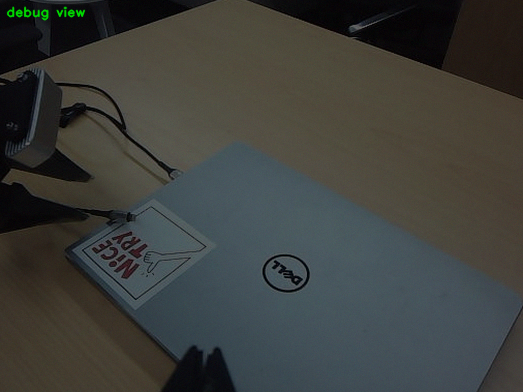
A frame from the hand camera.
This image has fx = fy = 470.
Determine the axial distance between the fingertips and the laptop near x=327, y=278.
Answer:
About 23.7 cm along the axis.
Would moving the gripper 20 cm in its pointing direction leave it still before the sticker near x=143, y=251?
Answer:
yes
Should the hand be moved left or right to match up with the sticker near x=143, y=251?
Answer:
Confirmed: left.
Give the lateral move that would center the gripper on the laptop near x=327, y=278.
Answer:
Roughly 6.9 cm right for the laptop near x=327, y=278.
